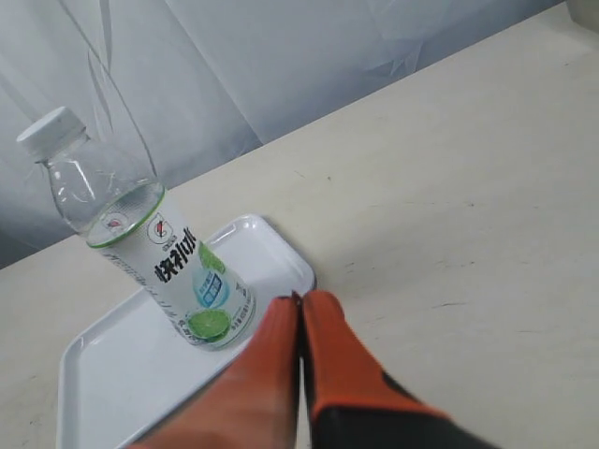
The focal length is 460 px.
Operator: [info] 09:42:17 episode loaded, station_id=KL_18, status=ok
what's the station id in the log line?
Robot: KL_18
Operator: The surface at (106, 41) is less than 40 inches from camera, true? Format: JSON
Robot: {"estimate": true}
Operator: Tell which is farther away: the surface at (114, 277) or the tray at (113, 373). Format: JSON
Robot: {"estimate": "surface at (114, 277)"}
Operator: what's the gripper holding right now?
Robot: nothing, it looks empty
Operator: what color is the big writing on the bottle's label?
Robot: black
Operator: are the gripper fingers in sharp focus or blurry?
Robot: a bit blurry
